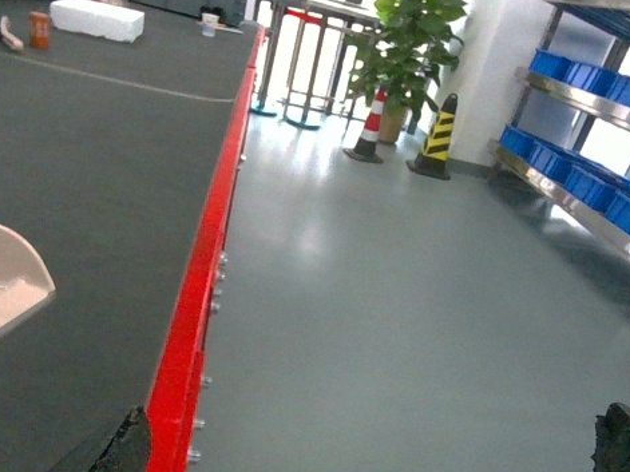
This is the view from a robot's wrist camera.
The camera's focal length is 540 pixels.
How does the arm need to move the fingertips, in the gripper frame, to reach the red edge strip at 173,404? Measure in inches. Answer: left by 5.2 inches; down by 9.5 inches; forward by 10.1 inches
